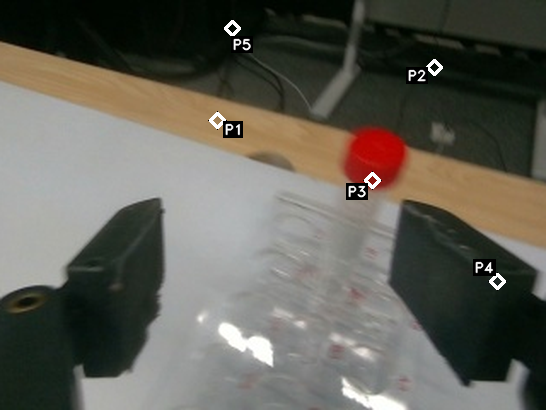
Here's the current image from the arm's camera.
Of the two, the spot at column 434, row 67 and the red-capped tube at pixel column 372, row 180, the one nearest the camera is the red-capped tube at pixel column 372, row 180.
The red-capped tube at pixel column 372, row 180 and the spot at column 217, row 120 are 282 millimetres apart.
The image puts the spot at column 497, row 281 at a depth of 67 millimetres.
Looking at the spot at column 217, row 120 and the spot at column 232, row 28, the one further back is the spot at column 232, row 28.
